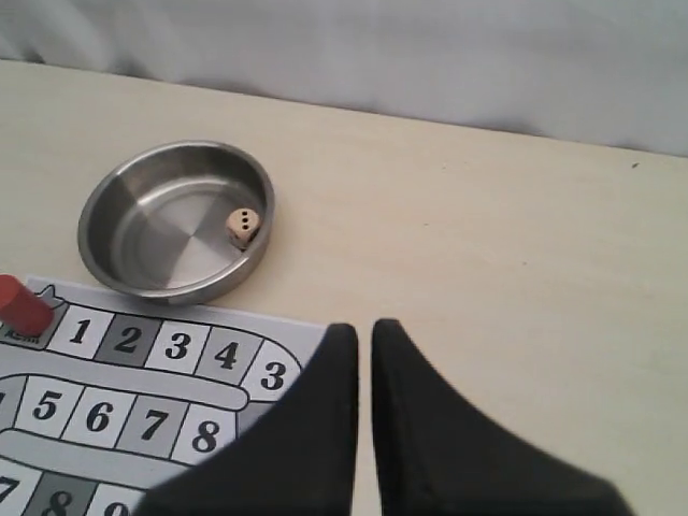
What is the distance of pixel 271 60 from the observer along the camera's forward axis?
0.60m

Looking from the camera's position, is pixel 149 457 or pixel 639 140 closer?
pixel 149 457

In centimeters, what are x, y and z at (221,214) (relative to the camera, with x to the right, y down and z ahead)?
(-12.2, -2.3, 53.5)

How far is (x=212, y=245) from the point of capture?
20.29 inches

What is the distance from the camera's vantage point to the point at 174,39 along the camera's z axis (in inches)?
24.09

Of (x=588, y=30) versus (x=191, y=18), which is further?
(x=191, y=18)

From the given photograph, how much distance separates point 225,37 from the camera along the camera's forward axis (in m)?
0.59

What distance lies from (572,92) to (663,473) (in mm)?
341

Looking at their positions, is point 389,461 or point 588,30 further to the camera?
point 588,30

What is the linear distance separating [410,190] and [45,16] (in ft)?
1.60

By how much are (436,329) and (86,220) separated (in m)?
0.33

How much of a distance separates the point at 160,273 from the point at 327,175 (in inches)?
7.61

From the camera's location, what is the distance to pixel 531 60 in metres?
0.51

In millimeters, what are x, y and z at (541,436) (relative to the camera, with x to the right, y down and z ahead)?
(146, 147, 395)

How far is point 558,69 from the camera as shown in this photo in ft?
1.66

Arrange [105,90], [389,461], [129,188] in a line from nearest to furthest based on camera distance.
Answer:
[389,461], [129,188], [105,90]

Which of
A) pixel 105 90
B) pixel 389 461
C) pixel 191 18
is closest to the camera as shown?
pixel 389 461

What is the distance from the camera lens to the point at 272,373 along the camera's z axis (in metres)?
0.44

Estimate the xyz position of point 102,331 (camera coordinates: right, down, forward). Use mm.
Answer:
(-213, 84, 474)

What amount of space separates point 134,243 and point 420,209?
0.928ft

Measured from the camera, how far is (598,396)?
408mm

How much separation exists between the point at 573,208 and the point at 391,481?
48.4cm

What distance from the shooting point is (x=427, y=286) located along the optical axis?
47.4cm
